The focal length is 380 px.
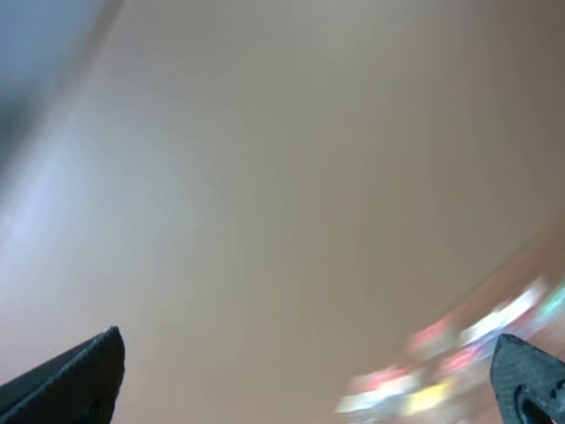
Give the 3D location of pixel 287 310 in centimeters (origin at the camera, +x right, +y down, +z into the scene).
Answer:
(1.1, 17.7, 69.0)

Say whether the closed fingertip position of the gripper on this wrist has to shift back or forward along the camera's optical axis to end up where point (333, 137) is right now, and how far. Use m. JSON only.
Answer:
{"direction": "forward", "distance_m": 0.492}

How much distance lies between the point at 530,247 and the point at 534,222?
4.7cm

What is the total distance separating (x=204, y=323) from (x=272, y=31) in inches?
20.74

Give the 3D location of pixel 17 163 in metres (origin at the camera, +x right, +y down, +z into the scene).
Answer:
(-0.484, -0.090, 0.728)

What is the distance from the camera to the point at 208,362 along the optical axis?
0.76 meters

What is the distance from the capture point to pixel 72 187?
72.6 cm

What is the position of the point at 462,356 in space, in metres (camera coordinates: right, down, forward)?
(0.244, 0.196, 0.501)

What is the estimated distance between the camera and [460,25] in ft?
1.64

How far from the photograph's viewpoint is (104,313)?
0.80 metres

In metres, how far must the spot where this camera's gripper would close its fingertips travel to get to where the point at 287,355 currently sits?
0.66

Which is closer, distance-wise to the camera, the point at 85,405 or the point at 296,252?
the point at 85,405

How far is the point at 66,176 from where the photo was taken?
0.72m

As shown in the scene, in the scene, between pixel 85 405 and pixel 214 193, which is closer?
pixel 85 405

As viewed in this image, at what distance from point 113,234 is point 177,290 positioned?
15.8cm

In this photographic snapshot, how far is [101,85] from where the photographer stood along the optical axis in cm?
65.4

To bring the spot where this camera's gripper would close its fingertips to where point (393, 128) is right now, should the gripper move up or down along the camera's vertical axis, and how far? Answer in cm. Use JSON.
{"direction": "up", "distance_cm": 15.9}

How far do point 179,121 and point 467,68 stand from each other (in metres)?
0.45

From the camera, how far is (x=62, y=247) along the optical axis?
77.2 cm

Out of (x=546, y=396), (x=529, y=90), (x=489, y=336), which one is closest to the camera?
(x=546, y=396)

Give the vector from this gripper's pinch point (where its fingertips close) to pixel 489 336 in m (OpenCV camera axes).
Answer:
(0.245, 0.117, 0.352)

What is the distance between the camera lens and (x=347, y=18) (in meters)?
0.54

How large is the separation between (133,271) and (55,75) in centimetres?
36.5

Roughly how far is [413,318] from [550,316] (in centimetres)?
25.4

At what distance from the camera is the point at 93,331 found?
82.2cm

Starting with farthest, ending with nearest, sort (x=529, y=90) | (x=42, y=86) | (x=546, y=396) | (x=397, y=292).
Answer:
1. (x=42, y=86)
2. (x=397, y=292)
3. (x=529, y=90)
4. (x=546, y=396)

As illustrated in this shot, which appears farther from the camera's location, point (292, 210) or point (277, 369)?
point (277, 369)
